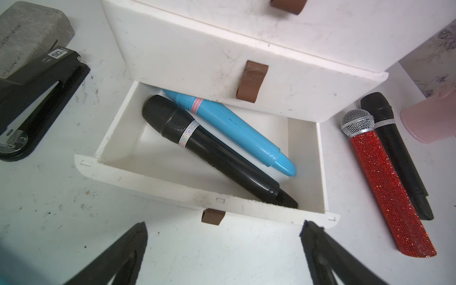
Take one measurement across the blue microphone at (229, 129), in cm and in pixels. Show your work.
Real span ≈ 3.2 cm
Opposite edges: (225, 136), (239, 117)
Span in the image = sqrt((239 - 225)^2 + (136 - 117)^2) = 24 px
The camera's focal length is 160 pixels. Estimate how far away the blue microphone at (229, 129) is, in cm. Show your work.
Distance from the camera = focal length * real span / span in the image = 160 * 3.2 / 24 = 21.3 cm
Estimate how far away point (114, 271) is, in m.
0.069
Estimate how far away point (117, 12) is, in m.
0.117
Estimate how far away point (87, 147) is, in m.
0.212
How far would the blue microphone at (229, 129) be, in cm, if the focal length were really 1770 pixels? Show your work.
Distance from the camera = focal length * real span / span in the image = 1770 * 3.2 / 24 = 236.0 cm
